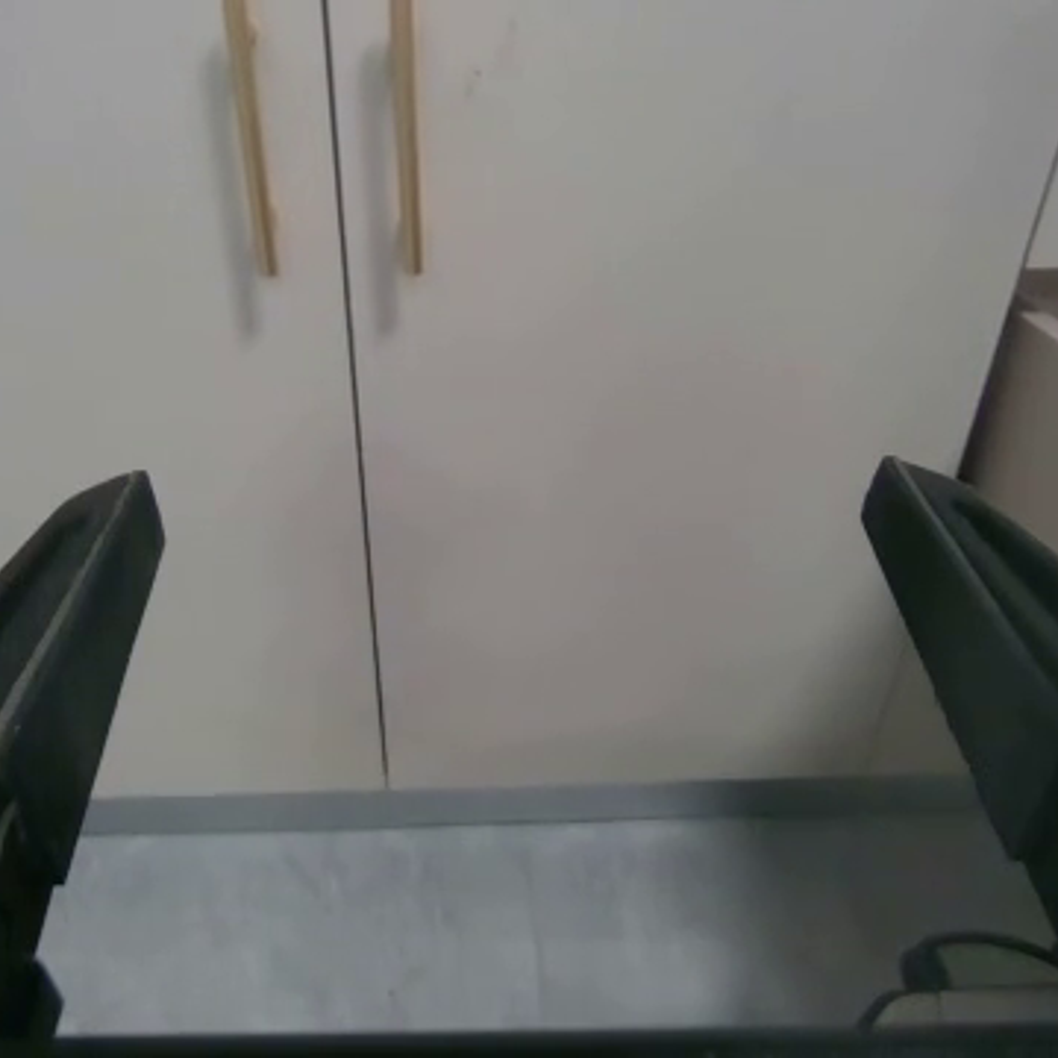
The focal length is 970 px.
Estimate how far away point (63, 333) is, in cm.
56.0
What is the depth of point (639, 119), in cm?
49.7
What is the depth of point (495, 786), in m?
0.791
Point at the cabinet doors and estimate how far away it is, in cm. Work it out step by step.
Position in the image: (656, 383)
Endpoints: (362, 393), (977, 393)
Span in the image = 977 - 362 = 615 px
Actual span ≈ 37.6 cm
Distance from the camera = focal length × actual span / span in the image = 970 × 37.6 / 615 = 59.3 cm
